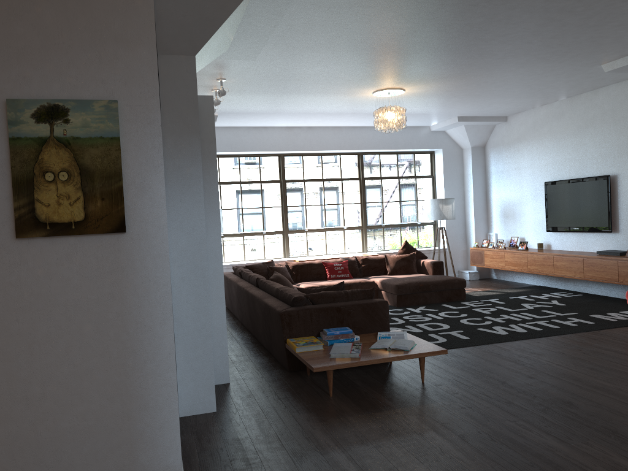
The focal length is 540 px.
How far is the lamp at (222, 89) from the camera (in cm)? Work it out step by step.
Opposite edges: (220, 78), (222, 97)
Physical span ~ 22.0 cm
Apparent span = sqrt((222 - 220)**2 + (97 - 78)**2) = 19 px
Distance from the camera = focal length * physical span / apparent span = 540 * 22.0 / 19 = 625.3 cm
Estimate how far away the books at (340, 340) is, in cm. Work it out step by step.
Opposite edges: (319, 337), (359, 337)
Physical span ~ 35.1 cm
Apparent span = 359 - 319 = 40 px
Distance from the camera = focal length * physical span / apparent span = 540 * 35.1 / 40 = 473.9 cm
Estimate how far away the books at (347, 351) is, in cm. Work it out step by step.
Opposite edges: (330, 350), (360, 350)
Physical span ~ 24.3 cm
Apparent span = 360 - 330 = 30 px
Distance from the camera = focal length * physical span / apparent span = 540 * 24.3 / 30 = 437.4 cm
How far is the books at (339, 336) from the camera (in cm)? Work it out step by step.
Opposite edges: (320, 335), (354, 337)
Physical span ~ 30.2 cm
Apparent span = sqrt((354 - 320)**2 + (337 - 335)**2) = 34 px
Distance from the camera = focal length * physical span / apparent span = 540 * 30.2 / 34 = 479.6 cm
